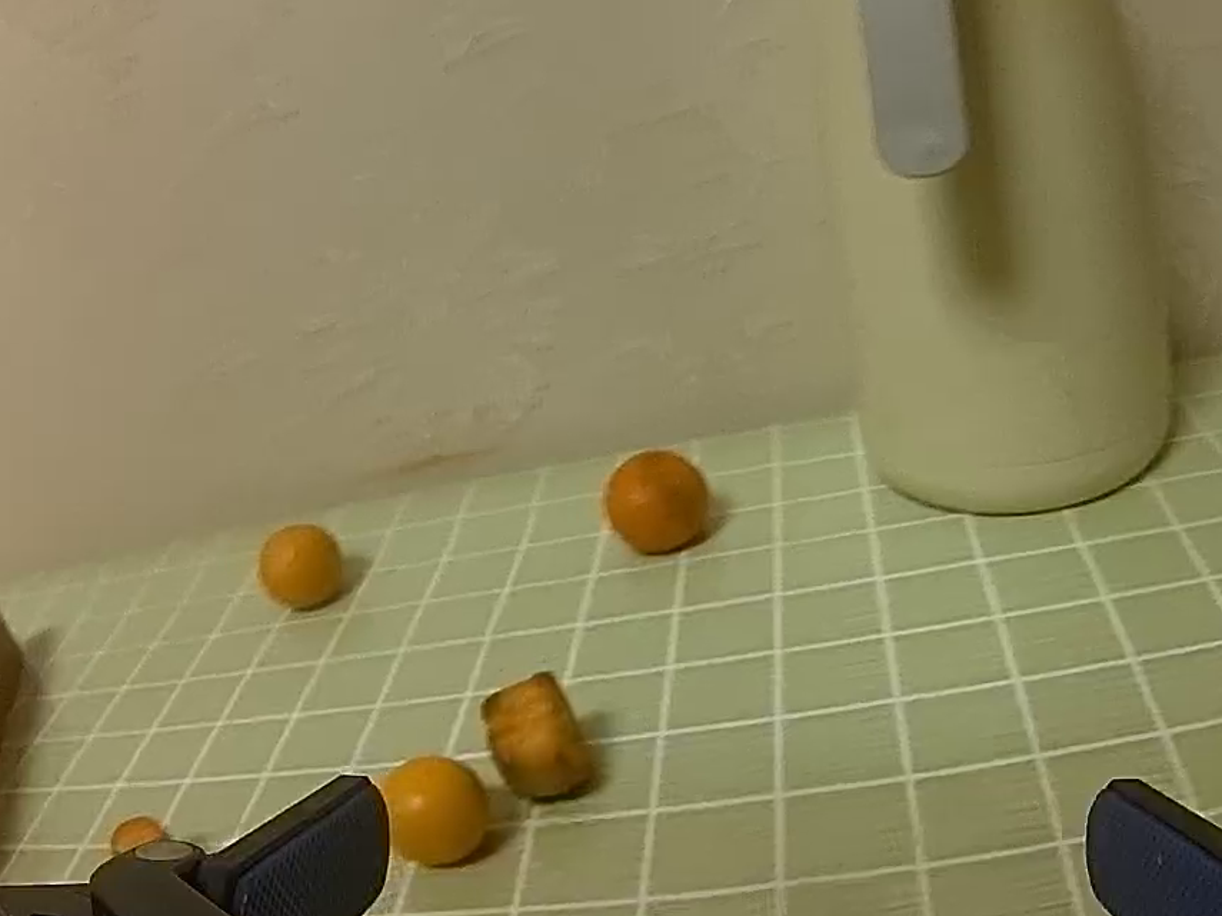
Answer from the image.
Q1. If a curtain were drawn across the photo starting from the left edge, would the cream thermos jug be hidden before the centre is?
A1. No

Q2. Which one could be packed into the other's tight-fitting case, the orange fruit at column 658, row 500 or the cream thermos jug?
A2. The orange fruit

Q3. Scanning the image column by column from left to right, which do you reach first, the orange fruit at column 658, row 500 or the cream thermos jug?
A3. The orange fruit

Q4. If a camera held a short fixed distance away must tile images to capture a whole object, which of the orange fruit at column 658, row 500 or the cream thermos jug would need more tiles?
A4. The cream thermos jug

